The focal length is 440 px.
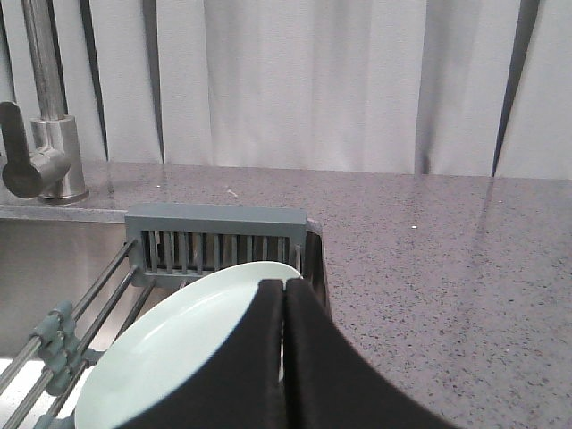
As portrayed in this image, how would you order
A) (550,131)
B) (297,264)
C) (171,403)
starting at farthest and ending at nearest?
(550,131), (297,264), (171,403)

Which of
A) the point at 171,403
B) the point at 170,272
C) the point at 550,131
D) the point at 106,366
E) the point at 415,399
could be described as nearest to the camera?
the point at 171,403

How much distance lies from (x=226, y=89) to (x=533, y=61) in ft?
1.289

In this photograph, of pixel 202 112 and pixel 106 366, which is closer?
pixel 106 366

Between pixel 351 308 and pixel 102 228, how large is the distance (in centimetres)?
28.6

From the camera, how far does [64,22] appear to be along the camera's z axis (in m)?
0.552

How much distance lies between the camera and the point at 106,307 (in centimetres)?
40.3

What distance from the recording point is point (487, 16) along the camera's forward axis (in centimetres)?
53.9

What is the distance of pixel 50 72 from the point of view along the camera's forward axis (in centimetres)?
45.7

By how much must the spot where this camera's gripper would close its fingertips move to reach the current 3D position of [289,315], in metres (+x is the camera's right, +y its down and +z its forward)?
(0.001, -0.005, -0.026)

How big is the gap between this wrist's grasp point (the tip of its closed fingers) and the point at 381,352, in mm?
189

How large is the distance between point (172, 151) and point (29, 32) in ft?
0.752

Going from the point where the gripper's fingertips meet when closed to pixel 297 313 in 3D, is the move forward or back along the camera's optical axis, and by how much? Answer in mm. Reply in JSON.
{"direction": "back", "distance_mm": 26}

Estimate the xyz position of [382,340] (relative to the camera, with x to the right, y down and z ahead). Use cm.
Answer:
(6.5, 9.4, 29.7)

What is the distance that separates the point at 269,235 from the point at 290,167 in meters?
0.219

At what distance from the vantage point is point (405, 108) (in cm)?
57.5

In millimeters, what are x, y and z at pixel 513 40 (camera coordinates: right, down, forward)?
(281, -198, 547)

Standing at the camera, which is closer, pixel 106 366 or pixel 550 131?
pixel 106 366

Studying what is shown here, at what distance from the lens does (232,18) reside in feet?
1.853

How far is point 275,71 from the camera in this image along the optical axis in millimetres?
579

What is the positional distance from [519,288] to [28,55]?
0.623 meters

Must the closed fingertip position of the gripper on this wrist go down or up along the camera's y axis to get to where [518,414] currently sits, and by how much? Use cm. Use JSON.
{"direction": "down", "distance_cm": 8.7}

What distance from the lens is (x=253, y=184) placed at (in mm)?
592

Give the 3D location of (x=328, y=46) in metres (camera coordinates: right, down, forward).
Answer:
(0.055, -0.198, 0.568)

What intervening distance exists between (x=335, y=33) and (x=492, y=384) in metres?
0.443

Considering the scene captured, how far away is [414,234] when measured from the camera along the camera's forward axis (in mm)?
452

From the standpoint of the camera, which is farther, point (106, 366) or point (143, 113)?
point (143, 113)
